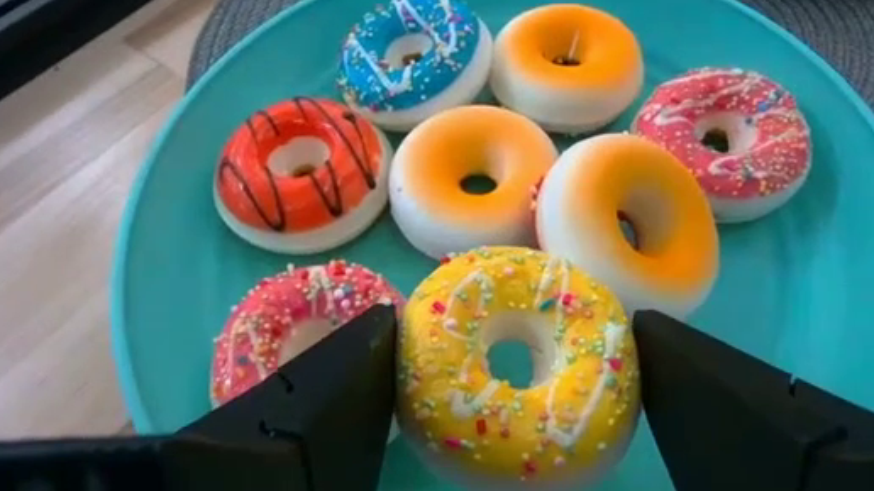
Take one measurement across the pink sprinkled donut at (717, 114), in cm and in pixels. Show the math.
Real span ≈ 4.5 cm
Edge pixels: (678, 78), (791, 195)
Span in pixels = √((791 - 678)² + (195 - 78)²) = 163 px
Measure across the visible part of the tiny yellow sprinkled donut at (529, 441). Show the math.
Real span ≈ 4.1 cm
Edge pixels: (398, 371), (637, 371)
Span in pixels = 637 - 398 = 239 px
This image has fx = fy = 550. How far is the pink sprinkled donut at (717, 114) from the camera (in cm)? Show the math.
Depth = focal length × real span / span in pixels = 550 × 4.5 / 163 = 15.2 cm
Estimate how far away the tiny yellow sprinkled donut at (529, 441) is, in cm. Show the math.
Depth = focal length × real span / span in pixels = 550 × 4.1 / 239 = 9.4 cm
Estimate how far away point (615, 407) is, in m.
0.090
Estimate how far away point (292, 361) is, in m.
0.078
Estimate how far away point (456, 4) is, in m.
0.170
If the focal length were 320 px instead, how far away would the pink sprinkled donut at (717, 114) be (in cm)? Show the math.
Depth = focal length × real span / span in pixels = 320 × 4.5 / 163 = 8.8 cm
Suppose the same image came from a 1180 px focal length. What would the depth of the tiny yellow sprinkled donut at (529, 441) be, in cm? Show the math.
Depth = focal length × real span / span in pixels = 1180 × 4.1 / 239 = 20.2 cm
